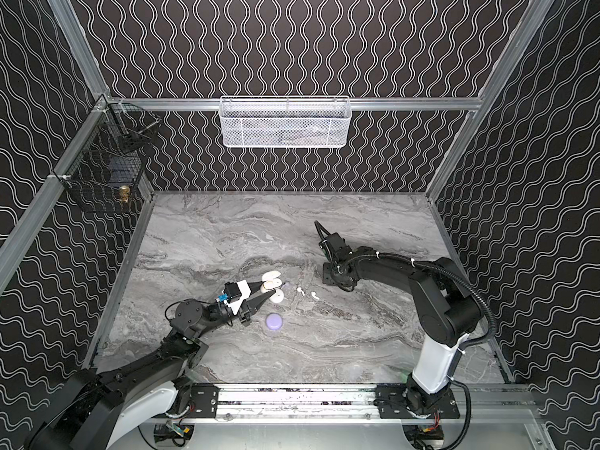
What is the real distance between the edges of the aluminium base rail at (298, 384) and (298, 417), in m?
0.073
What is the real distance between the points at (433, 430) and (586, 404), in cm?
31.7
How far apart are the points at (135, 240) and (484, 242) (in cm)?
121.4
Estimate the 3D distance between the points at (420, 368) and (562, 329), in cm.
36.1
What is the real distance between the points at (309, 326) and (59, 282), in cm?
68.5
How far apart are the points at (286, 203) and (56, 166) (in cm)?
74.9
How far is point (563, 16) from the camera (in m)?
0.695
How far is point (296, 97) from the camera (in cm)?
96.5
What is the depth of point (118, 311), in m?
0.917
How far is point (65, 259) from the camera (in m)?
0.783
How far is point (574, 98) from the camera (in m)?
0.658
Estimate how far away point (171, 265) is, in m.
1.018
